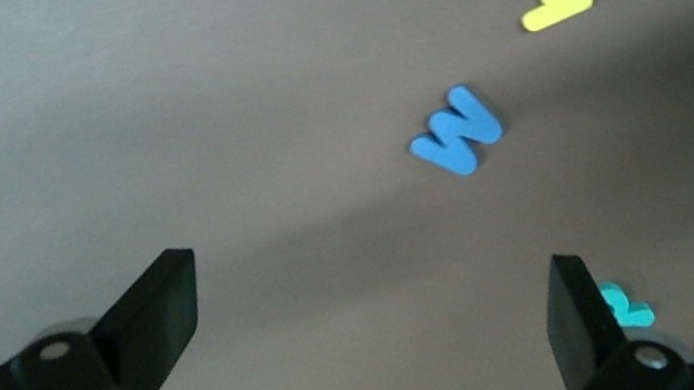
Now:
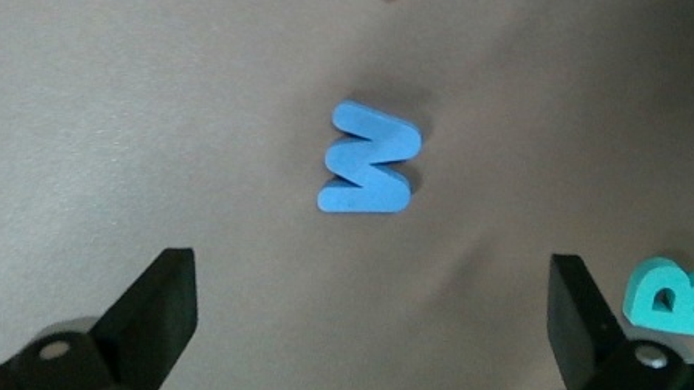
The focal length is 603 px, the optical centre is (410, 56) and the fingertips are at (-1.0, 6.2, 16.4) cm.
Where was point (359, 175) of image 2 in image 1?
[448, 140]
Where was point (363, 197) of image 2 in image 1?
[443, 155]
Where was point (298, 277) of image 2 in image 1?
[365, 188]
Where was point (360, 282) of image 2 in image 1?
[409, 211]
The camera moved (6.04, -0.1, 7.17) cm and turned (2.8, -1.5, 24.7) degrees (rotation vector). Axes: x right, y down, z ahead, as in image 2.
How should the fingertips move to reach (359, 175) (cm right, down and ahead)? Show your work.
Same point in image 1: (448, 140)
Lens distortion: small
Corrected for the turn = (448, 140) rotated by (-2.8, 1.5, -24.7) degrees = (502, 142)
Parallax in x = 502 - 359 = 143 px
Pixels from centre = 502 - 410 = 92 px
Depth = (focal length * move right - pixels from centre * move ahead) / parallax = (603 * 6.04 - 92 * 7.17) / 143 = (3642.12 - 659.64) / 143 = 2982.48 / 143 = 20.9 cm
Right of the camera = (x - centre x) * depth / focal length = (359 - 410) * 20.9 / 603 = -1.8 cm
Down from the camera = (y - centre y) * depth / focal length = (175 - 56) * 20.9 / 603 = 4.1 cm
From the fingertips = (right, down, depth) - fingertips = (-1.8, 4.1, 20.9) - (-1.0, 6.2, 16.4) = (-0.8, -2.1, 4.5) cm
If I closed now, would that point be between the fingertips? no
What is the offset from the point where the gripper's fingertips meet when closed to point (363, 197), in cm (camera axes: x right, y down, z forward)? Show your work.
Same point in image 1: (443, 155)
Lens distortion: small
Corrected for the turn = (443, 155) rotated by (-2.8, 1.5, -24.7) degrees = (504, 158)
Parallax in x = 504 - 363 = 141 px
Pixels from centre = 504 - 410 = 94 px
Depth = (focal length * move right - pixels from centre * move ahead) / parallax = (603 * 6.04 - 94 * 7.17) / 141 = (3642.12 - 673.98) / 141 = 2968.14 / 141 = 21.1 cm
Right of the camera = (x - centre x) * depth / focal length = (363 - 410) * 21.1 / 603 = -1.6 cm
Down from the camera = (y - centre y) * depth / focal length = (197 - 56) * 21.1 / 603 = 4.9 cm
From the fingertips = (right, down, depth) - fingertips = (-1.6, 4.9, 21.1) - (-1.0, 6.2, 16.4) = (-0.6, -1.3, 4.7) cm
If I closed now, would that point be between the fingertips? no
